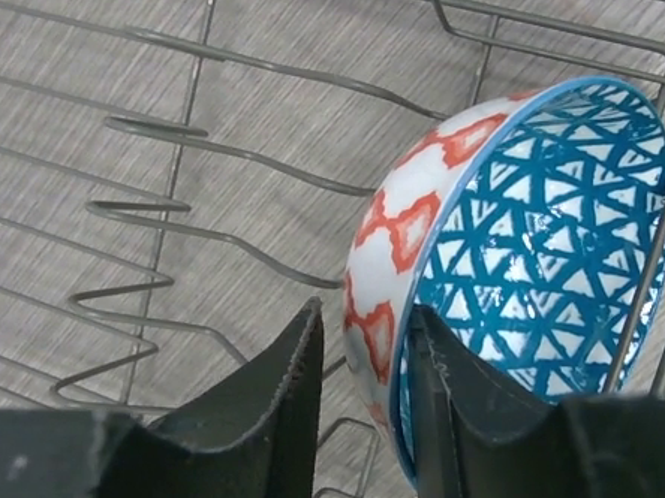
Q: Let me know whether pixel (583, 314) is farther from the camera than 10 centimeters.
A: Yes.
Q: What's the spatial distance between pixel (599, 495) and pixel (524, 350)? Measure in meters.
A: 0.171
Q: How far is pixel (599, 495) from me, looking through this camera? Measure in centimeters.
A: 3.4
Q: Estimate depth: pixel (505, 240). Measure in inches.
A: 7.6
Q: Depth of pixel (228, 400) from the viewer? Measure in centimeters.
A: 8.8
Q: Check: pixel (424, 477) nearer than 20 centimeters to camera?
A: Yes.
